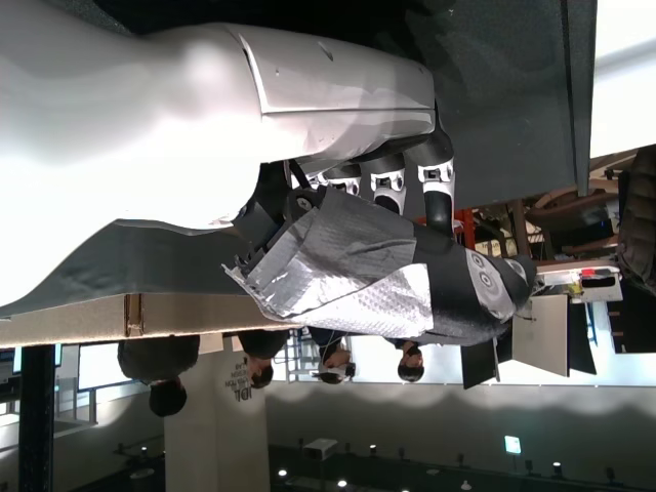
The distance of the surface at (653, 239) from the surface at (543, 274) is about 0.38 m.
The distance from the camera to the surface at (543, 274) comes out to 1.52 m.
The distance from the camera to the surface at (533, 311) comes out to 1.62 m.
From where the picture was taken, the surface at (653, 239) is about 1.43 m away.
